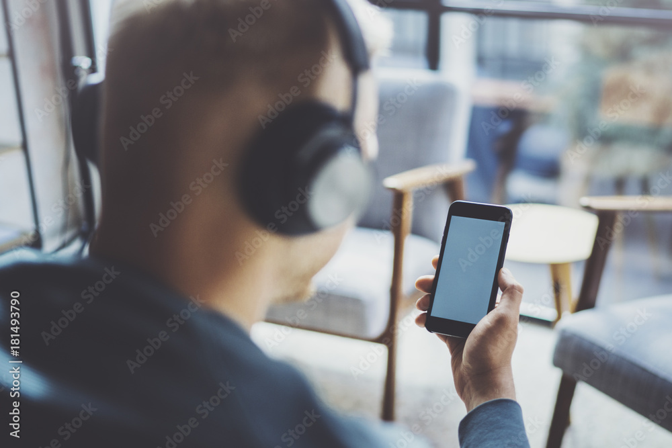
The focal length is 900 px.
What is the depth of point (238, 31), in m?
0.561
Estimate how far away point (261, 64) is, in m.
0.559
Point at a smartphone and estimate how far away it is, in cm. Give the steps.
Position in the image: (468, 266)
Edges: (449, 335), (485, 203)
Size in pixels = √((485 - 449)² + (335 - 203)²) = 137 px
True size ≈ 13.0 cm
Depth = focal length · true size / size in pixels = 900 · 13.0 / 137 = 85.4 cm
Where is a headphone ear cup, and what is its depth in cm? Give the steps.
Position in the image: (303, 170)
Edges: (265, 227), (342, 114)
Size in pixels = √((342 - 265)² + (227 - 114)²) = 137 px
True size ≈ 9.5 cm
Depth = focal length · true size / size in pixels = 900 · 9.5 / 137 = 62.4 cm
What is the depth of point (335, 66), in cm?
58.2
